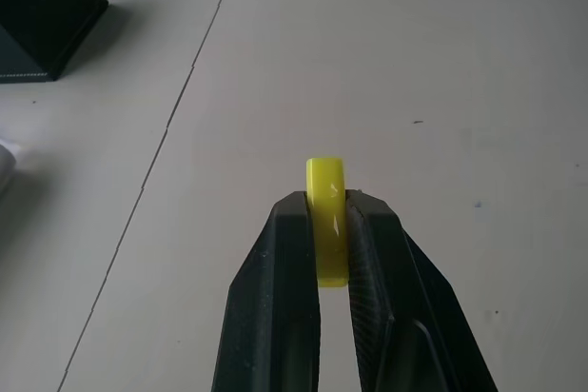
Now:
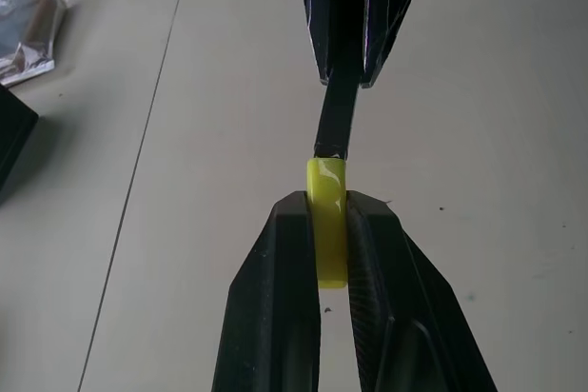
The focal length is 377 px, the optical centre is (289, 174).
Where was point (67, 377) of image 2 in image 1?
[118, 209]
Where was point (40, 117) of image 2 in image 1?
[110, 5]
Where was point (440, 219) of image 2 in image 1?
[463, 138]
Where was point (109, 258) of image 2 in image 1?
[164, 126]
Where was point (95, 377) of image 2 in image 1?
[142, 212]
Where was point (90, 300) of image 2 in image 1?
[144, 155]
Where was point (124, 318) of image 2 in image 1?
[171, 173]
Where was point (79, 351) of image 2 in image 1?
[130, 192]
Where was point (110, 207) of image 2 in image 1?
[169, 87]
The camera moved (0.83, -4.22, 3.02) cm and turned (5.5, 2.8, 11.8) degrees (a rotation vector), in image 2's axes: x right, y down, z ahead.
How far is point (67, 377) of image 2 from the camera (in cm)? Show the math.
In image 1: (118, 209)
Lens distortion: small
With the camera's turn undone = (118, 209) rotated by (-5.5, -2.8, -11.8) degrees = (107, 285)
Shift in y = 285 - 377 = -92 px
Pixels from centre = 285 - 174 = 111 px
Depth = (focal length × move down - pixels from centre × move ahead) / shift = (377 × (-4.22) - 111 × 3.02) / (-92) = (-1590.94 - 335.22) / (-92) = -1926.16 / (-92) = 20.9 cm
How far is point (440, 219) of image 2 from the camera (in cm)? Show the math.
In image 1: (463, 138)
Lens distortion: small
With the camera's turn undone = (463, 138) rotated by (-5.5, -2.8, -11.8) degrees = (433, 143)
Shift in y = 143 - 219 = -76 px
Pixels from centre = 143 - 174 = -31 px
Depth = (focal length × move down - pixels from centre × move ahead) / shift = (377 × (-4.22) - (-31) × 3.02) / (-76) = (-1590.94 - (-93.62)) / (-76) = -1497.32 / (-76) = 19.7 cm
